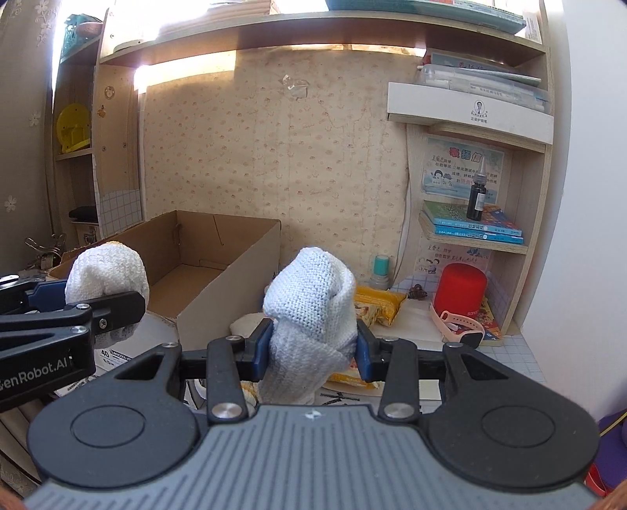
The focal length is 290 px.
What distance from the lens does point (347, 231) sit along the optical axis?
0.544 m

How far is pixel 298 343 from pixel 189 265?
1.767 feet

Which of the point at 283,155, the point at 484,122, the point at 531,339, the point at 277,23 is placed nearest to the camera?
the point at 484,122

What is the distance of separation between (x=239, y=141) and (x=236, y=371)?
0.526 metres

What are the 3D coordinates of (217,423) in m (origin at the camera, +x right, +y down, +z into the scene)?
(-0.021, 0.035, 0.052)

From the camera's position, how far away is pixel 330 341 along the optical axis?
11.0 centimetres

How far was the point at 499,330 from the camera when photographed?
1.276 feet

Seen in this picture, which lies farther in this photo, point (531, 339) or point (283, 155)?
point (283, 155)

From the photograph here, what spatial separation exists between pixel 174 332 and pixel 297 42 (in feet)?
1.596

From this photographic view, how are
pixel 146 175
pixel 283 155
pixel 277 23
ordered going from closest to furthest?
1. pixel 277 23
2. pixel 283 155
3. pixel 146 175

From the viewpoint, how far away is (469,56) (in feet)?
1.166

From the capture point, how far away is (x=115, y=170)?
1.695ft

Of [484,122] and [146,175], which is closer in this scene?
[484,122]

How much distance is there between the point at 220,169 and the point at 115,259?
1.479 ft

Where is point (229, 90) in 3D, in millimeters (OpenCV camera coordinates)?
(-165, -320, 486)

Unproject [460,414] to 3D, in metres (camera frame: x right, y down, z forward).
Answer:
(0.031, 0.034, 0.051)

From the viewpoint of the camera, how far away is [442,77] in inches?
11.07

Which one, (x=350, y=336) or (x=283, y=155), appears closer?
(x=350, y=336)

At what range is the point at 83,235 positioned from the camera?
0.578m

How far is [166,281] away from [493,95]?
61.7 cm

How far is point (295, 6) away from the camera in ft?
1.031

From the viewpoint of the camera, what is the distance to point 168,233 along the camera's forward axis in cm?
53.4

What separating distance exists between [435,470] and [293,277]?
0.094 meters
